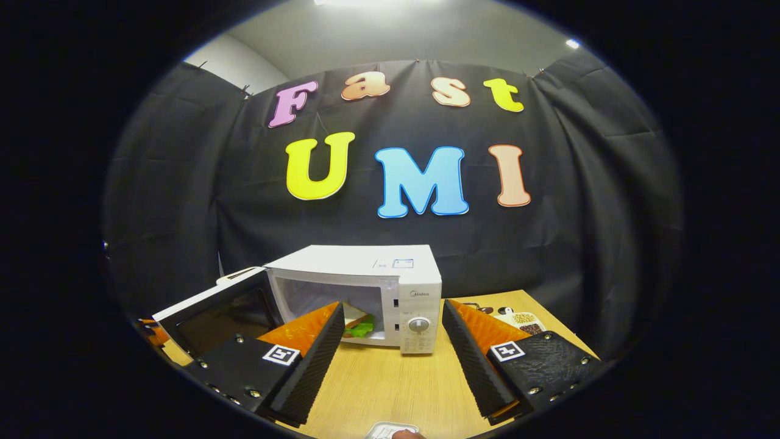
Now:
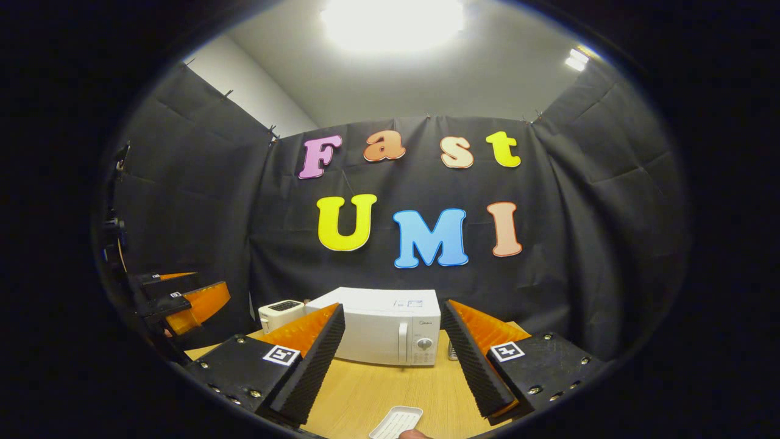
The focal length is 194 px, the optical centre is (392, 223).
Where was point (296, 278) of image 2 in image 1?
[264, 239]
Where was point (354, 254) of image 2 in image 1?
[328, 203]
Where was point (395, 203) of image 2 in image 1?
[378, 142]
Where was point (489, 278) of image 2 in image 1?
[493, 233]
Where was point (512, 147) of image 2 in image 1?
[513, 94]
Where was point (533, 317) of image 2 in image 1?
[544, 286]
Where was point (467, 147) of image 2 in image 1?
[462, 88]
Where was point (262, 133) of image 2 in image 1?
[234, 93]
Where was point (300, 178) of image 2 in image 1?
[270, 128]
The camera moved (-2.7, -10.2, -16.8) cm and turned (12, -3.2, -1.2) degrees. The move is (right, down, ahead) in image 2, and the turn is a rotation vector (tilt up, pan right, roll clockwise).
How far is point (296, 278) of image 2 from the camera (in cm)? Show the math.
In image 1: (264, 239)
Lens distortion: too large to triangulate
Estimated depth ≈ 91.4 cm
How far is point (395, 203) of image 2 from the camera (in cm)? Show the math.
In image 1: (378, 142)
Lens distortion: too large to triangulate
Estimated depth ≈ 95.5 cm
